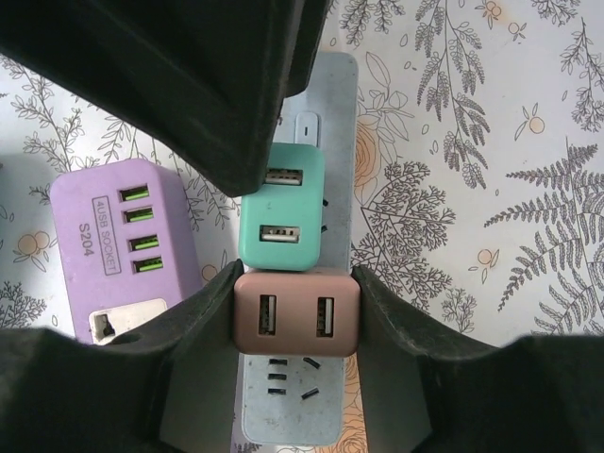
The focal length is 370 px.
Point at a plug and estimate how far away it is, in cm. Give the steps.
Position in the image: (279, 226)
Edges: (278, 269), (285, 143)
Size in pixels = √((285 − 278)² + (269 − 143)²) = 126 px
Physical size ≈ 3.9 cm
Depth = focal length × physical size ÷ size in pixels = 370 × 3.9 ÷ 126 = 11.5 cm
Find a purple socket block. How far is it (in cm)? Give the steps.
Position in the image: (101, 278)
Edges: (110, 164), (137, 301)
Size in pixels = √((137 − 110)² + (301 − 164)²) = 140 px
Physical size ≈ 6.0 cm
Depth = focal length × physical size ÷ size in pixels = 370 × 6.0 ÷ 140 = 15.9 cm
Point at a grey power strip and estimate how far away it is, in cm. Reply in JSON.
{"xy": [317, 117], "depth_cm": 16.2}
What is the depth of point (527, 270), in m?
0.19
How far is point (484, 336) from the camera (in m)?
0.19
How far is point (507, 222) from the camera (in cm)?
18.9
